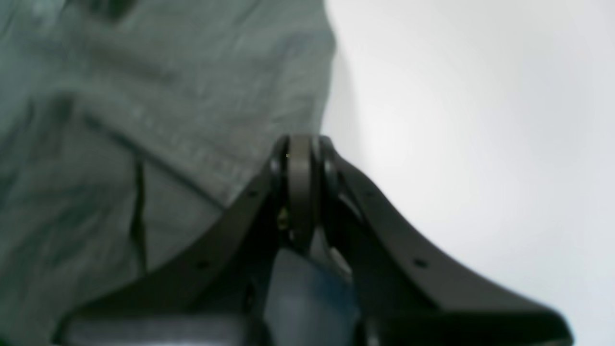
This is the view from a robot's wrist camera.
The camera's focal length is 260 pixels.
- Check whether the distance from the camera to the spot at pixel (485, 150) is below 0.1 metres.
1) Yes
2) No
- 2) No
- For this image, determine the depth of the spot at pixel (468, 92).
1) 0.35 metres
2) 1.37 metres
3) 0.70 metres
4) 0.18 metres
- 4) 0.18 metres
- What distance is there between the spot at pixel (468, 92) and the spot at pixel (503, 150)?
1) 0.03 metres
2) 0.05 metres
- 2) 0.05 metres
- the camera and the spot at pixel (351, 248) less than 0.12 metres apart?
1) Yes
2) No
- 1) Yes
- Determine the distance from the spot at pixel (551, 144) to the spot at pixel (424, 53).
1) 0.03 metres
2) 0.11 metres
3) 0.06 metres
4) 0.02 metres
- 2) 0.11 metres
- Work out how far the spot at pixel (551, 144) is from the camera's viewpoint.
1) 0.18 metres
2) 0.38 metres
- 1) 0.18 metres
